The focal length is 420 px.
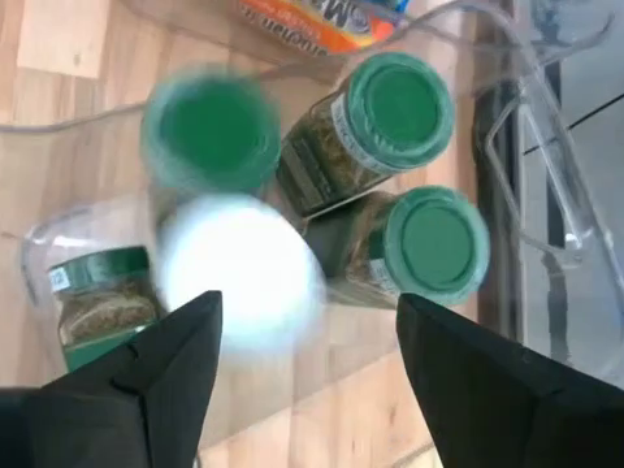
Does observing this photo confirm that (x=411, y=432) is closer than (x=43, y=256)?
No

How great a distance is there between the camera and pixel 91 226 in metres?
0.23

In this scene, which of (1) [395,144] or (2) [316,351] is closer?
(1) [395,144]

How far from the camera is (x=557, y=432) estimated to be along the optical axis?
0.06 metres

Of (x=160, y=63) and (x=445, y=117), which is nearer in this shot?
(x=445, y=117)

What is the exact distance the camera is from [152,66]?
0.25 m

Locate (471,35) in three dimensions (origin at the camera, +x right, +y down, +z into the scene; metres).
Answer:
(0.137, -0.171, 0.374)

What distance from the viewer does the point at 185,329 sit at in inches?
3.07

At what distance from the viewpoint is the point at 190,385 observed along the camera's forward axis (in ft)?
0.25

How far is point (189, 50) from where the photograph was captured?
257 mm

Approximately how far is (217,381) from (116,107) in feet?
0.60

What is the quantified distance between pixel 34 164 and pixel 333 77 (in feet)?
0.63

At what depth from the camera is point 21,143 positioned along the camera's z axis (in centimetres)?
22.1

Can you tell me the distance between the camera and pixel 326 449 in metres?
0.29

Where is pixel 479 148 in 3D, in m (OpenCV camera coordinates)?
(0.139, -0.071, 0.364)

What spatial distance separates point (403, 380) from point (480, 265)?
155mm

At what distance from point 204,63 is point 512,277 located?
0.30 m
